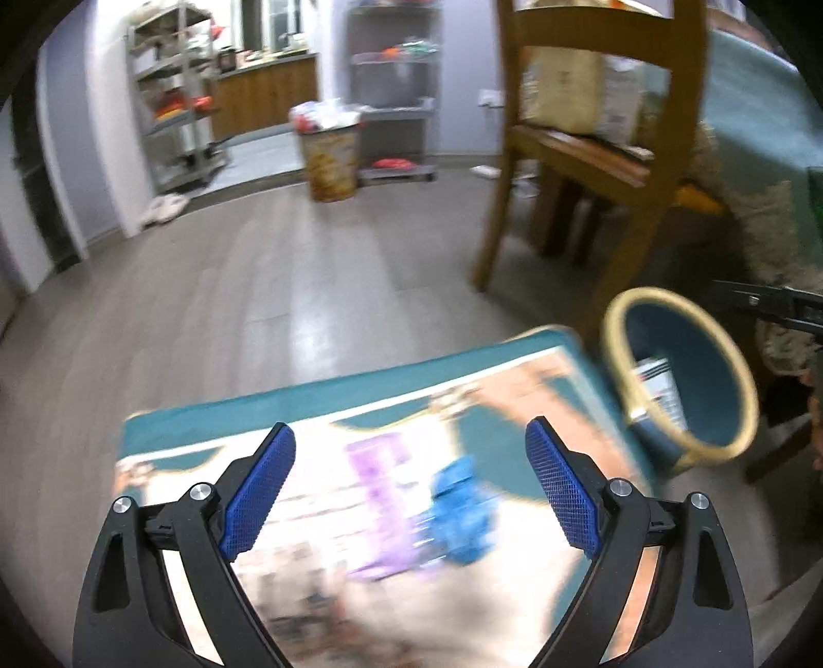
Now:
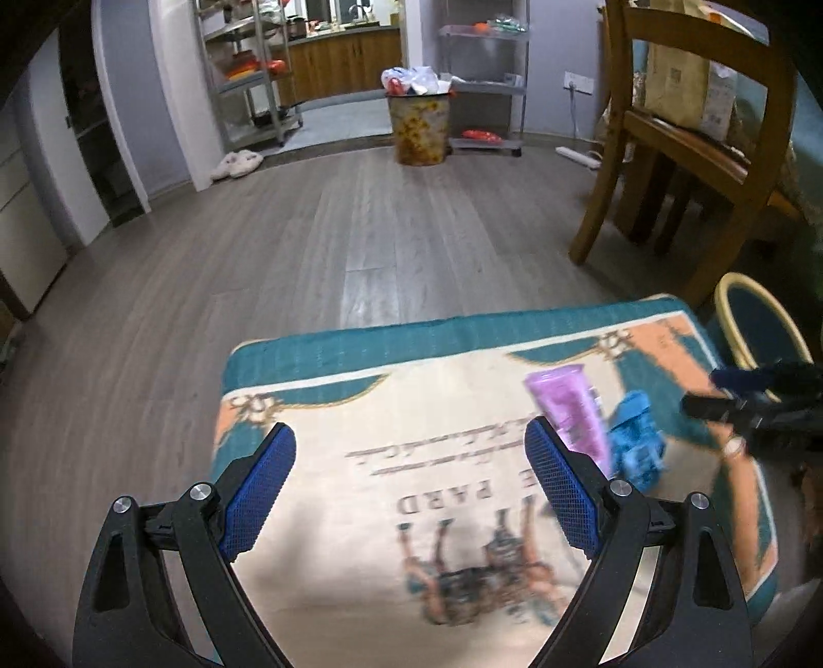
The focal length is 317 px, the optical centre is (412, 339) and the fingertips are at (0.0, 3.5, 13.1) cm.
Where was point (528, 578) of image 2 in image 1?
[341, 632]
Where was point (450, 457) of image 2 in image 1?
[275, 520]
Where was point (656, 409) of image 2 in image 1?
[492, 473]
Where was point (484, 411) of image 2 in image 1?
[303, 479]
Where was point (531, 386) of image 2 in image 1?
[348, 455]
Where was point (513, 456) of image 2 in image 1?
[329, 522]
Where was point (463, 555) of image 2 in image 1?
[284, 605]
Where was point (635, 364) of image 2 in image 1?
[477, 421]
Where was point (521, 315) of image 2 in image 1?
[352, 380]
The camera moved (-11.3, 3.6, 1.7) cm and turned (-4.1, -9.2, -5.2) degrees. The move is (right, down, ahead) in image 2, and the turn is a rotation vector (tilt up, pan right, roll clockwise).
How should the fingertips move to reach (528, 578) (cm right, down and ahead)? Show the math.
Same point in image 1: (341, 632)
Lens distortion: too large to triangulate
Depth ~ 15.0 cm
Right of the camera ~ 7.5 cm
Down from the camera ~ 15.4 cm
From the fingertips = (right, down, depth) - fingertips = (7.5, 15.4, 15.0) - (0.0, 3.5, 13.1) = (7.5, 11.9, 1.9) cm
Between the fingers? no
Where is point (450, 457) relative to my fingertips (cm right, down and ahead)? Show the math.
Same point in image 1: (275, 520)
Lens distortion: too large to triangulate
Depth ~ 20.7 cm
Right of the camera ~ 2.7 cm
Down from the camera ~ 8.2 cm
From the fingertips = (right, down, depth) - fingertips = (2.7, 8.2, 20.7) - (0.0, 3.5, 13.1) = (2.7, 4.7, 7.6) cm
Between the fingers? no
